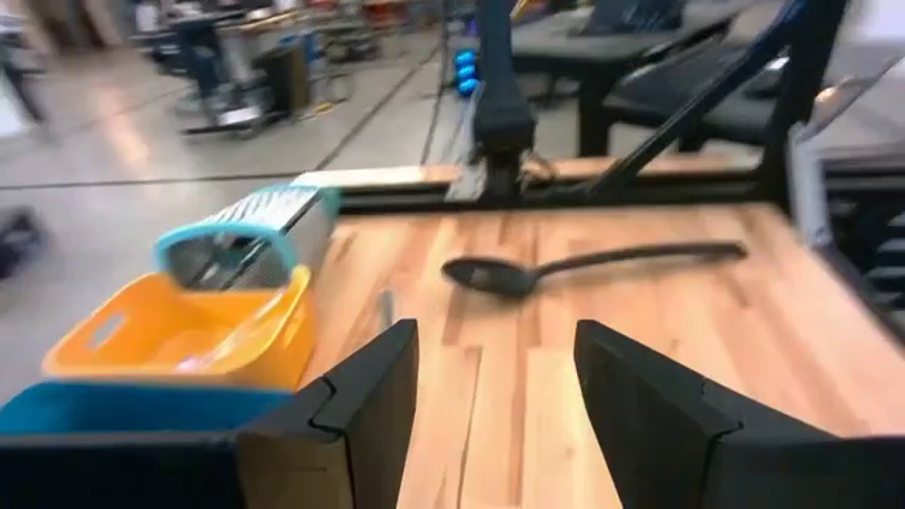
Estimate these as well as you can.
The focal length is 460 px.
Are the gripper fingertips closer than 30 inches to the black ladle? yes
